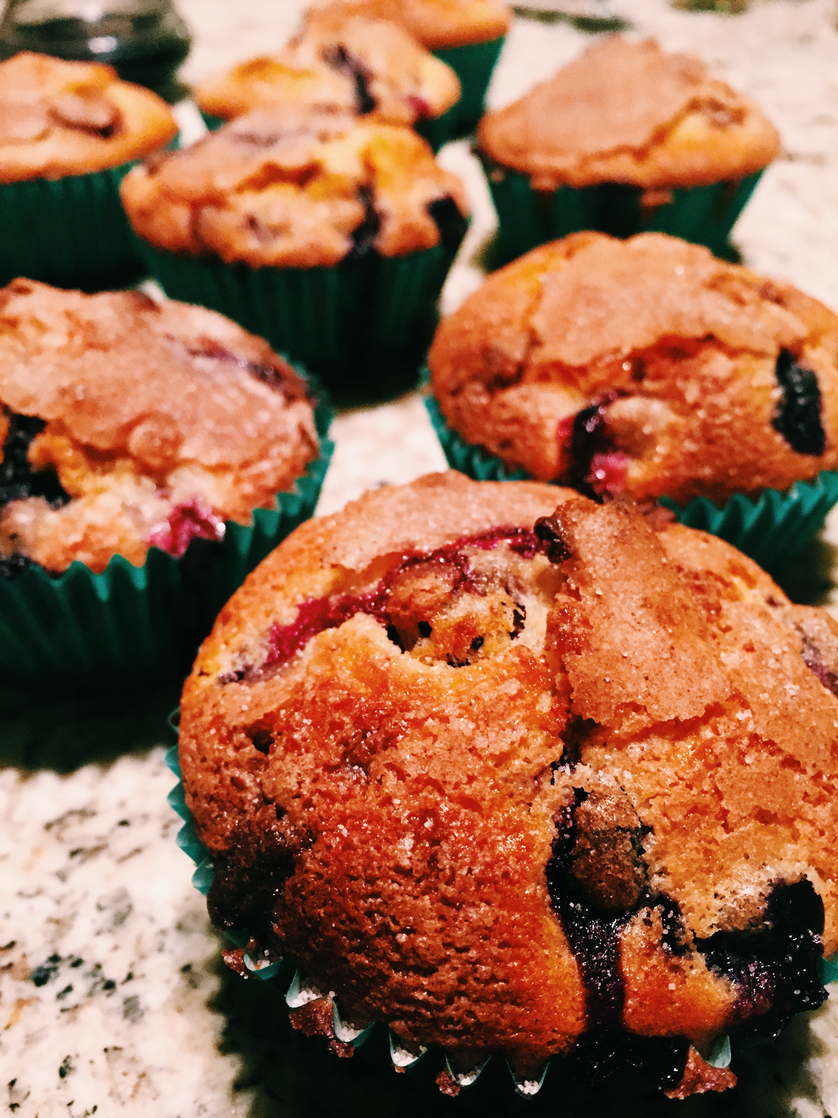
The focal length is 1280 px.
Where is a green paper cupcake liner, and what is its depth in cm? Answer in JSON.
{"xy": [326, 311], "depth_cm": 28.5}
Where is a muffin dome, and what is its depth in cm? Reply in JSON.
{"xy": [296, 193], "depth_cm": 27.8}
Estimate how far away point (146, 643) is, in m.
0.231
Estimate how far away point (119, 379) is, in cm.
22.6
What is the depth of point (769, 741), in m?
0.182
